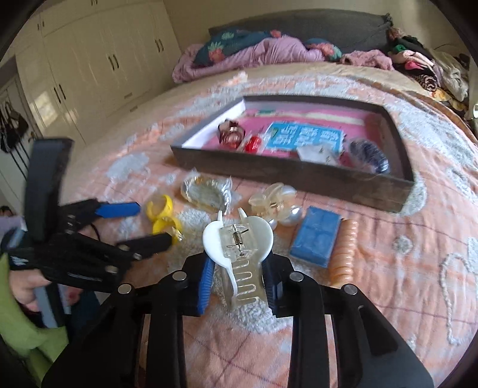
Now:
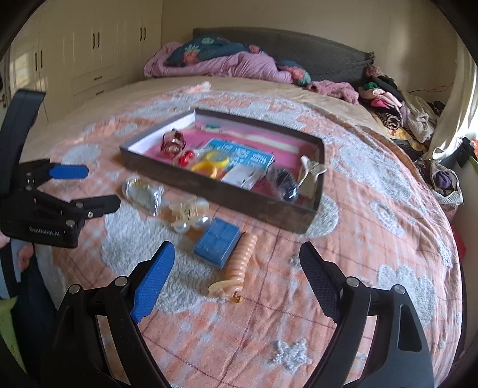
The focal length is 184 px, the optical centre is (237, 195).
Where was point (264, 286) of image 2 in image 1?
[373, 281]
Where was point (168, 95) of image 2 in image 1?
[207, 92]
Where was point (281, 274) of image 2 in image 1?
[387, 263]
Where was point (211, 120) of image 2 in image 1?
[263, 105]
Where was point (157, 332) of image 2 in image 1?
[250, 359]
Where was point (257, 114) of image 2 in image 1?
[307, 92]
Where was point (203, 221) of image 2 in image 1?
[294, 213]
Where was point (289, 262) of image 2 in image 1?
[393, 247]
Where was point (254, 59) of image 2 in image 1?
[280, 43]
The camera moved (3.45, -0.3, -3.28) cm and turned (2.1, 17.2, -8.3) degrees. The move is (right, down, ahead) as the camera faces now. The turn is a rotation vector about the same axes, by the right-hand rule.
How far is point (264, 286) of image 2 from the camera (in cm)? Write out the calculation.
Match in image 1: (373, 281)
Lens distortion: too large to triangulate
Depth ~ 15.6 cm
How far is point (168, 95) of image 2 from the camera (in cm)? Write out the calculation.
Match in image 1: (207, 92)
Lens distortion: too large to triangulate
Depth ~ 61.9 cm
